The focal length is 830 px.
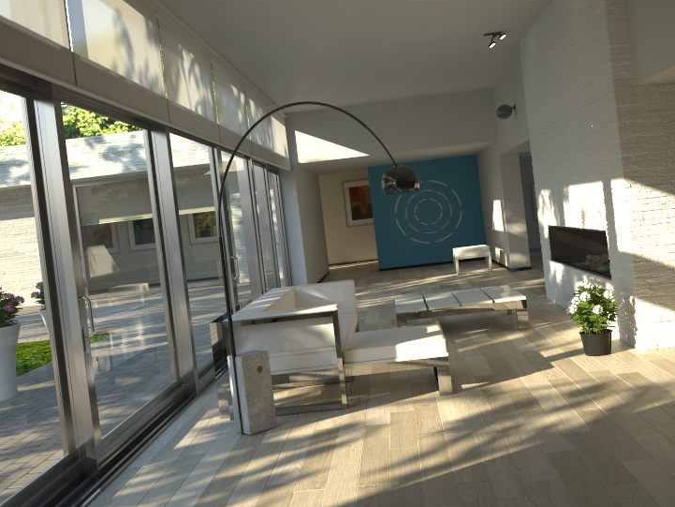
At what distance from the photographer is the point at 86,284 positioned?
475cm

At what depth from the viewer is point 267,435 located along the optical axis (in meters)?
4.99

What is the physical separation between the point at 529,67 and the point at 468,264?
7543 millimetres

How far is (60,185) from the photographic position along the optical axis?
4.46m

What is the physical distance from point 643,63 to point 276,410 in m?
3.49

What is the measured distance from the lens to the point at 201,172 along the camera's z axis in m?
7.56

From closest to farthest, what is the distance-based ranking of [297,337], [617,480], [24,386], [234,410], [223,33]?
[617,480]
[24,386]
[234,410]
[297,337]
[223,33]

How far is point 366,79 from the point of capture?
36.8 feet

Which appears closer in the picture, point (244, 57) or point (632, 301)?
point (632, 301)

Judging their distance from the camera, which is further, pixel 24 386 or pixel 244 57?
pixel 244 57

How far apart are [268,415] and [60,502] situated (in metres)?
1.37

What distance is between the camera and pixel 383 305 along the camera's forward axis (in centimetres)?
1111

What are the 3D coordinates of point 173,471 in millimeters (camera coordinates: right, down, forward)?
(-868, 1156, 4467)

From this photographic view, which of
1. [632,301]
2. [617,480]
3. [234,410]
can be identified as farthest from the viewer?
[632,301]

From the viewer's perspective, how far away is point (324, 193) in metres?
21.2

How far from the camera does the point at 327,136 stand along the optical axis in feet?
45.5

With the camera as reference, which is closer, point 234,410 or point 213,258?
point 234,410

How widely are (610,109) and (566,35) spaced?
139 cm

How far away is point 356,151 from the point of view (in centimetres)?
1385

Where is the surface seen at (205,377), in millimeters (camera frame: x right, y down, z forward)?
(-1056, 988, 6713)

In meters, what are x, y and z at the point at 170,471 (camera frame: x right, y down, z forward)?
(-0.88, 1.16, 4.47)

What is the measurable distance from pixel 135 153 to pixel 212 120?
2133 mm

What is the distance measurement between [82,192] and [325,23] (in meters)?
3.66
